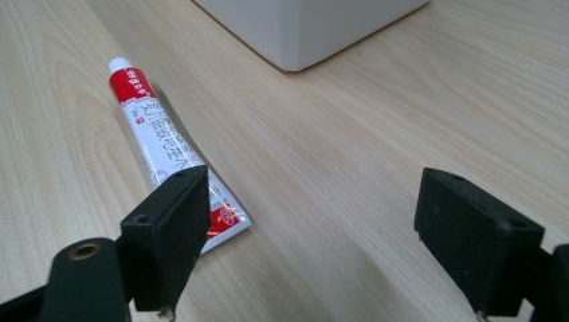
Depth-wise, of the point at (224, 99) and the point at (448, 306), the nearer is the point at (448, 306).
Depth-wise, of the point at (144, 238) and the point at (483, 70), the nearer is the point at (144, 238).
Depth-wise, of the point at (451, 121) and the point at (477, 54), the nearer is the point at (451, 121).
